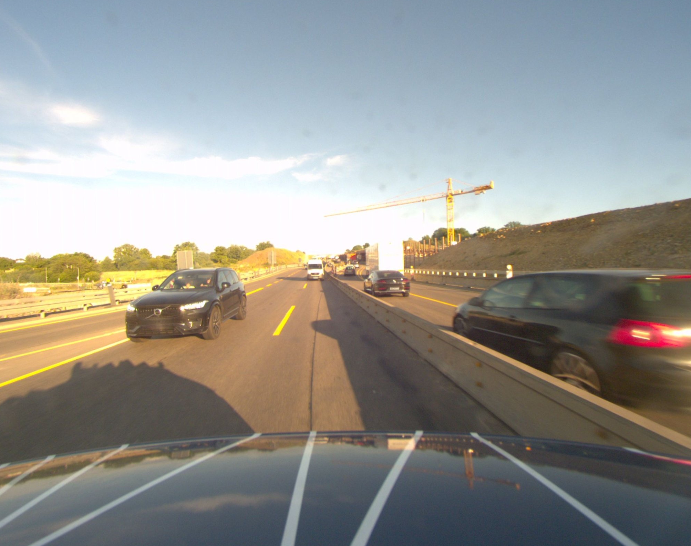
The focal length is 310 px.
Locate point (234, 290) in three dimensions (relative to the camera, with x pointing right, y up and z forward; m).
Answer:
(-3.54, -0.55, 9.49)

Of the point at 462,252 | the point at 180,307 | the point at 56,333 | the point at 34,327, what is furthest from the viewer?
the point at 462,252

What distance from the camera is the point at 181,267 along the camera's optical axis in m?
24.1

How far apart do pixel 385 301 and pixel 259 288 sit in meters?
15.2

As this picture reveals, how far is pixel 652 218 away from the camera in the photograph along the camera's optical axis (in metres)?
21.1

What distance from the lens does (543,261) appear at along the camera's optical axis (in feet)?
80.7

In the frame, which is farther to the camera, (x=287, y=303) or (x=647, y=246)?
(x=647, y=246)

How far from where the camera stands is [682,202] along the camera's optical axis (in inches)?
821

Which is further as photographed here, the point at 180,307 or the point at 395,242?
the point at 395,242

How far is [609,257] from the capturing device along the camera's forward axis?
20.0 metres

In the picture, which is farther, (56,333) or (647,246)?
(647,246)

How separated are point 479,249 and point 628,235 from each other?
631 inches

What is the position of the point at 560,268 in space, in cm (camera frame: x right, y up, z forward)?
(1361, 26, 2174)

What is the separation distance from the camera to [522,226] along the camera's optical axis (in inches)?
1388

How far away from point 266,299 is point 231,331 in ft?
29.5

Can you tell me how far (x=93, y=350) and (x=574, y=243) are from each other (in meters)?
28.5

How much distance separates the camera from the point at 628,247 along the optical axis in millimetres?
19971

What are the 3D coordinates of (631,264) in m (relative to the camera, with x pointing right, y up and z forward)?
(14.89, 0.46, 18.29)

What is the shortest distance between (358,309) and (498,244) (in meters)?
26.5

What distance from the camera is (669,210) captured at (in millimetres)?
20910

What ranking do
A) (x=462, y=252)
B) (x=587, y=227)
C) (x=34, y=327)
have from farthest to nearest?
(x=462, y=252) → (x=587, y=227) → (x=34, y=327)

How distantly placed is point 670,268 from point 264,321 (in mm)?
18518

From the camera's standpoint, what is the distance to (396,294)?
14137 mm
